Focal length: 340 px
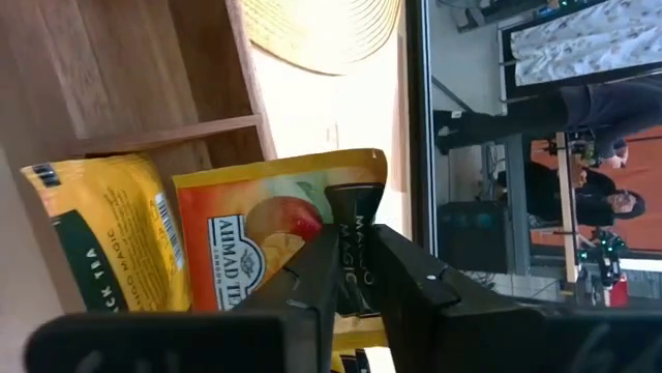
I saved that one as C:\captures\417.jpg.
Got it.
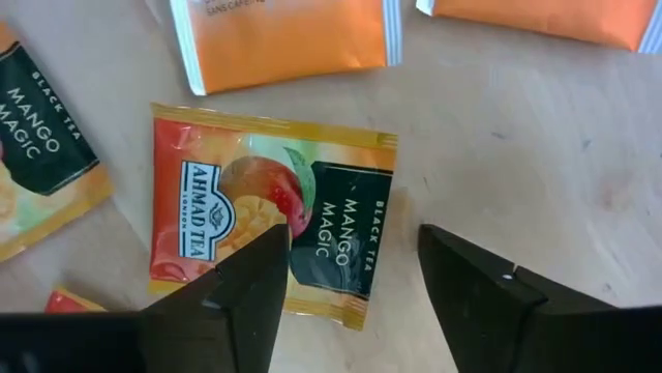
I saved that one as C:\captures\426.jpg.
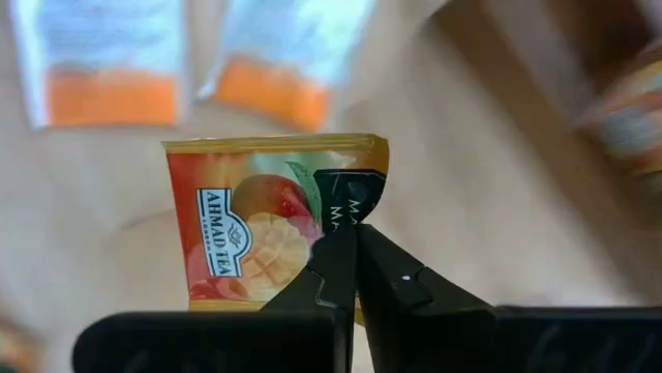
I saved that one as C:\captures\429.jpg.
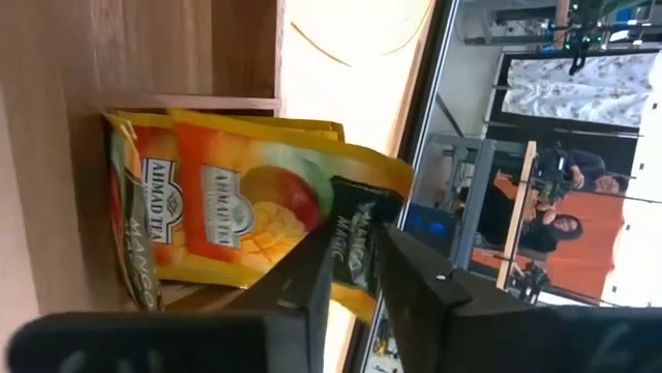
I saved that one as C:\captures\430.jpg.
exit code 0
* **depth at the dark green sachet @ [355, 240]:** 0.10 metres
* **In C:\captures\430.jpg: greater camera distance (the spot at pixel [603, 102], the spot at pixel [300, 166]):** the spot at pixel [603, 102]
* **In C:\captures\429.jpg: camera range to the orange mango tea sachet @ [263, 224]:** 0.11 metres
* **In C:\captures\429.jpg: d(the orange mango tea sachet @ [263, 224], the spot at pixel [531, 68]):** 0.18 metres
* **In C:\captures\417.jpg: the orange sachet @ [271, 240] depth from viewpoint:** 0.11 metres
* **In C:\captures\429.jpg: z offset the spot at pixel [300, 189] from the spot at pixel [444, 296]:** 0.04 metres
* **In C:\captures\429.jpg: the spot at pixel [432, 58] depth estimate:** 0.18 metres
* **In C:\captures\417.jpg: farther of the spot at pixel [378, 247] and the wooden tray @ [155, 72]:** the wooden tray @ [155, 72]
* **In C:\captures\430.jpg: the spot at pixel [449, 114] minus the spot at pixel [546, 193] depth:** 0.44 metres
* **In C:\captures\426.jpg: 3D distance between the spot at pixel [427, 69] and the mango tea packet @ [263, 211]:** 0.07 metres
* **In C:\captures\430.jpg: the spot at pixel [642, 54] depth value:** 3.36 metres
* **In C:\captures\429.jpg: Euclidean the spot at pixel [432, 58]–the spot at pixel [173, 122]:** 0.14 metres
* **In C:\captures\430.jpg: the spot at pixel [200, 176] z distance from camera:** 0.11 metres
